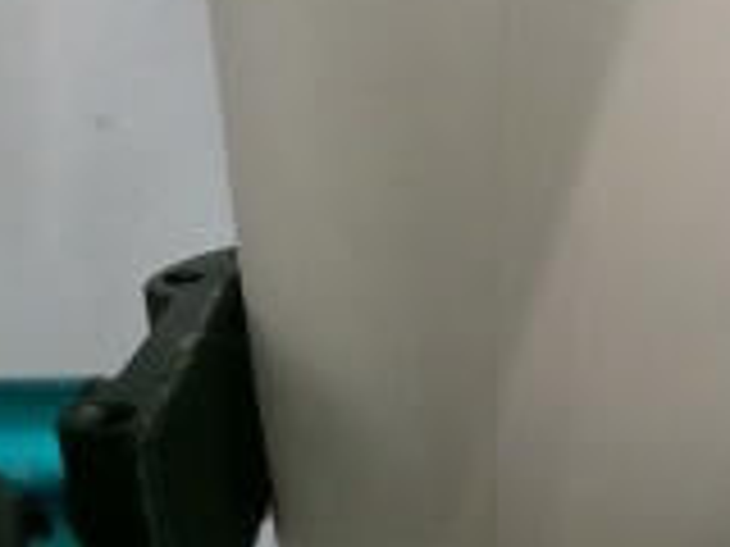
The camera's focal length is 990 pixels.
Question: closest to cam between point (x=161, y=166) and point (x=412, y=540)?
Answer: point (x=412, y=540)

Question: what is distance between point (x=463, y=47) and point (x=271, y=243)
Answer: around 26 millimeters

Question: Is point (x=499, y=116) at less than 90 millimeters from the camera?
Answer: yes

Question: What is the distance between the camera and point (x=677, y=148)?
Answer: around 65 millimeters

Question: At what distance from the camera does point (x=463, y=47) appear?
Answer: around 66 millimeters

